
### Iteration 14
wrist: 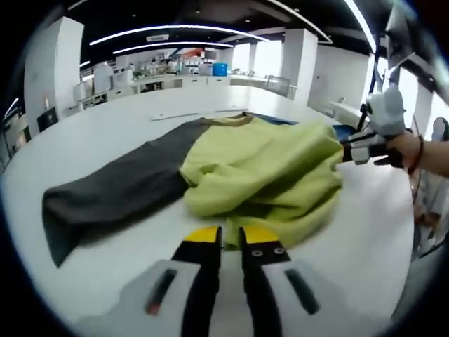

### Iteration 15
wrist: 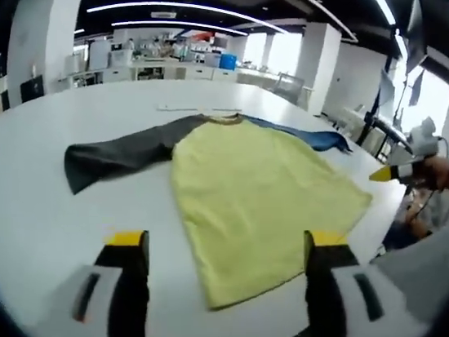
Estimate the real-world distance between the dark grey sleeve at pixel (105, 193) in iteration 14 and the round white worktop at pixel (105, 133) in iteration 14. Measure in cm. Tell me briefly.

approx 24.8 cm

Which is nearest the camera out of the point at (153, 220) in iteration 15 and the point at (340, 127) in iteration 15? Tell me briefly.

The point at (153, 220) in iteration 15.

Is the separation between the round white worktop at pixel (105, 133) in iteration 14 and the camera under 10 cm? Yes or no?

no

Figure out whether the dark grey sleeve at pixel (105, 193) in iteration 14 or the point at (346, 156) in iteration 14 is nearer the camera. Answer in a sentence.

The dark grey sleeve at pixel (105, 193) in iteration 14 is in front.

